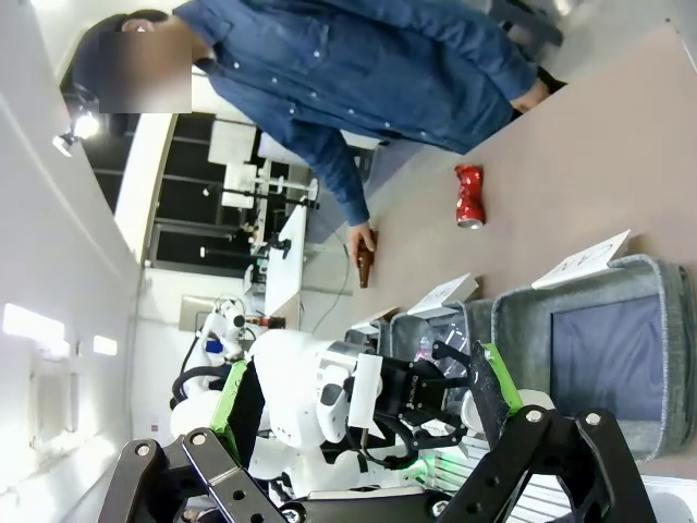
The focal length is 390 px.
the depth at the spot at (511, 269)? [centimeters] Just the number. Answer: 67.2
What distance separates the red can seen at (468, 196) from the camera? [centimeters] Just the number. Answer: 75.3
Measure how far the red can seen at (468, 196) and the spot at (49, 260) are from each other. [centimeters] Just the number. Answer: 286.1
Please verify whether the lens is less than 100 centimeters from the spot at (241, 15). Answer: Yes
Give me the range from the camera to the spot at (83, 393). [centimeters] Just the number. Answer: 297.3
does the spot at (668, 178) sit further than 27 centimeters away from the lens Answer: Yes
